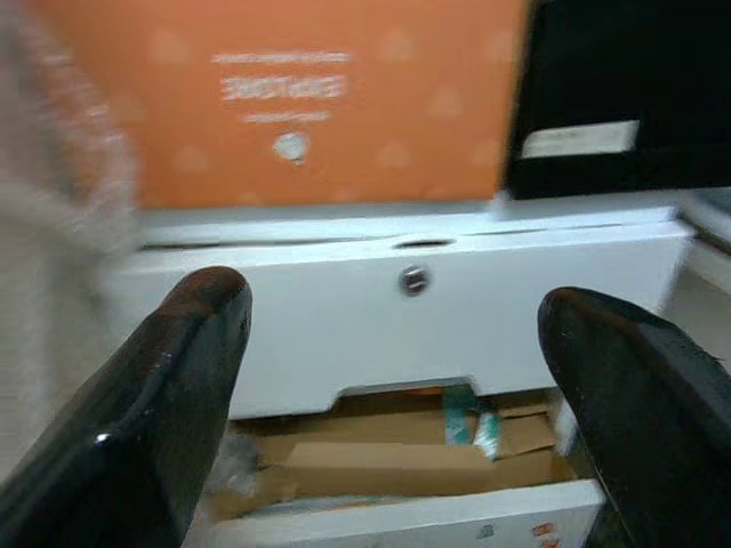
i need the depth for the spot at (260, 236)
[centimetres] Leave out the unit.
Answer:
34.0
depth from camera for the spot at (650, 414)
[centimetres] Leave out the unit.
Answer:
6.6
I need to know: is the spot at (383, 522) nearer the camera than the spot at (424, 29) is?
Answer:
No
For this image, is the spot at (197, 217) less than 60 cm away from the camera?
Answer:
Yes
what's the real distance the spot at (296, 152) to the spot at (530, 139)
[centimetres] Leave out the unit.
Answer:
15.3
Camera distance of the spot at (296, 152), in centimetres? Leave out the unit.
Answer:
30.0
